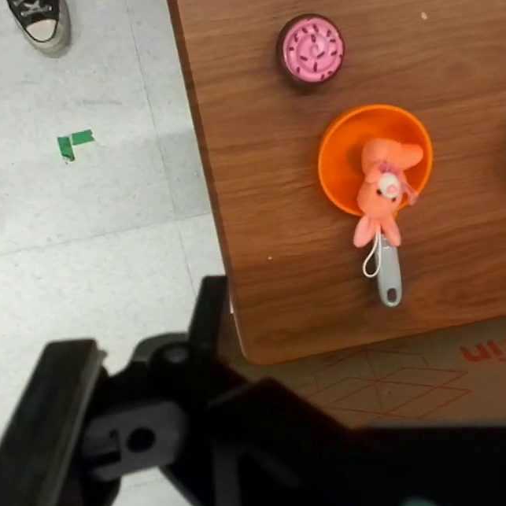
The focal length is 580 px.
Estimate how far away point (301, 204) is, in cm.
47.5
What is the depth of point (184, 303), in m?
1.287
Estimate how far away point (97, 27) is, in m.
1.127
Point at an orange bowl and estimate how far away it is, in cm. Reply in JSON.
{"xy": [378, 120], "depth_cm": 45.0}
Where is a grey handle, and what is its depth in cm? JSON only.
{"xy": [389, 276], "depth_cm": 46.7}
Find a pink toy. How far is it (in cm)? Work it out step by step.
Location: (392, 156)
Edge pixels: (384, 236), (393, 141)
Span in the image = sqrt((393 - 384)**2 + (236 - 141)**2) = 95 px
True span ~ 7.4 cm
Distance = focal length * true span / span in the image = 580 * 7.4 / 95 = 45.2 cm
